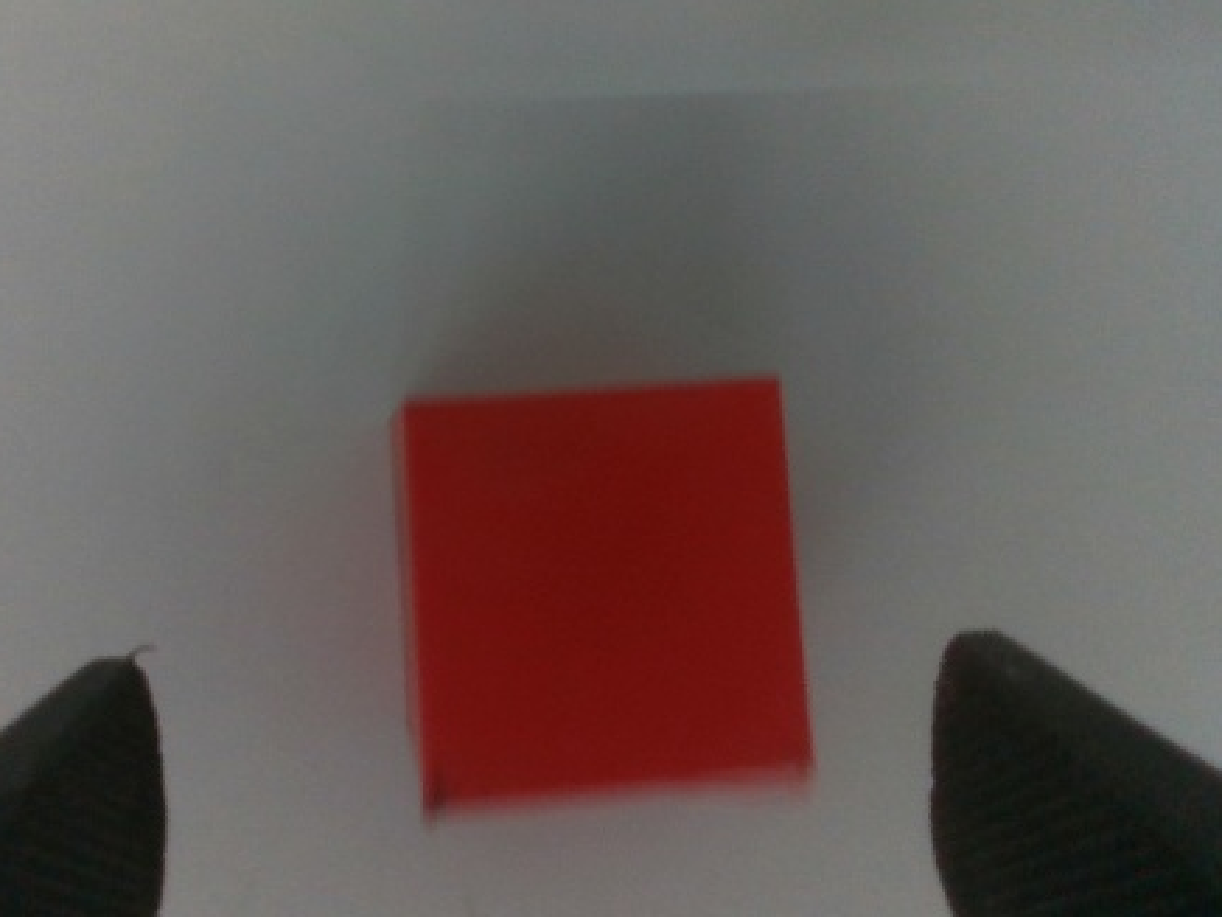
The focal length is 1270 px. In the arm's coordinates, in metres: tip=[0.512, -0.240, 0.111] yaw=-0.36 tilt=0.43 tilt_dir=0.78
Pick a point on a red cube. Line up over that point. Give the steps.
Red cube: at (598, 595)
Where the gripper would land: (475, 662)
Gap right in the picture ≈ 0.016 m
Gap up in the picture ≈ 0.008 m
Picture right, in the arm's axes = (cos(yaw), sin(yaw)) = (cos(-0.36), sin(-0.36)) = (0.936, -0.352)
Picture up, in the arm's axes = (-sin(yaw), cos(yaw)) = (0.352, 0.936)
Move = gap right * picture right + gap up * picture up = 0.016 * (0.936, -0.352) + 0.008 * (0.352, 0.936) = (0.018, 0.002) m
Goal = tip + move = (0.512, -0.240) + (0.018, 0.002) = (0.530, -0.238) m
Length of the move = sqrt(0.018^2 + 0.002^2) = 0.018 m
Lined up already (within 0.02 m)? 0.018 < 0.02, so yes
